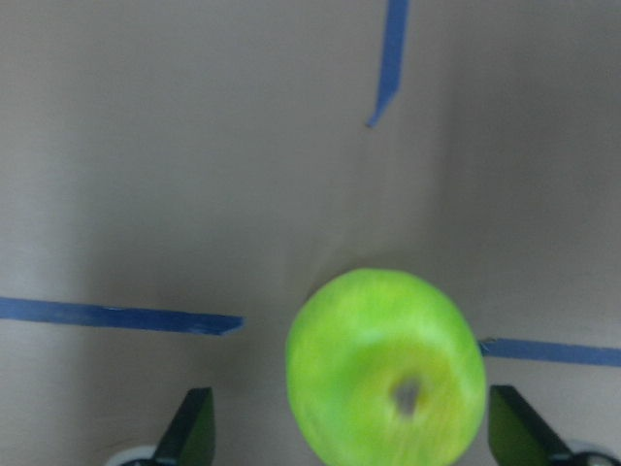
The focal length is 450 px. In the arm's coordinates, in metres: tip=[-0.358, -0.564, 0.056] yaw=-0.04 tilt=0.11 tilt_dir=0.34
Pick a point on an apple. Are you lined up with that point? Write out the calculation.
Apple: pixel (386, 387)
Spot straight below the gripper: (340, 376)
Offset right in the picture ≈ 0.018 m
Offset up in the picture ≈ -0.003 m
Picture right, in the arm's axes = (cos(yaw), sin(yaw)) = (cos(-0.04), sin(-0.04)) = (0.999, -0.040)
Picture up, in the arm's axes = (-sin(yaw), cos(yaw)) = (0.040, 0.999)
Move = offset right × picture right + offset up × picture up = 0.018 × (0.999, -0.040) + (-0.003) × (0.040, 0.999) = (0.018, -0.004) m
Target = tip + move = (-0.358, -0.564) + (0.018, -0.004) = (-0.340, -0.568) m
Length of the move = √(0.018² + (-0.004)²) = 0.018 m
Lined up (within 0.02 m)? 0.018 < 0.02, so yes
